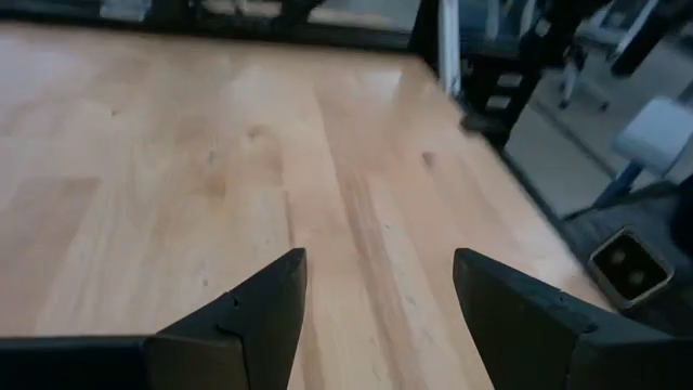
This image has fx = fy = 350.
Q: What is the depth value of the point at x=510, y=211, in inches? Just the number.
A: 12.6
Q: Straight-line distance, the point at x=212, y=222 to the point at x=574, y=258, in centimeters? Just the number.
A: 29.1
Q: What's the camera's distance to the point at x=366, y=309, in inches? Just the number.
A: 8.9
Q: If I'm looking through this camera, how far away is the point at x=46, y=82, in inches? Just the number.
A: 13.6
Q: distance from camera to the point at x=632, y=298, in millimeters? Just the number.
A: 247
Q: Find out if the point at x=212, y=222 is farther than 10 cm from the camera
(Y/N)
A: Y.
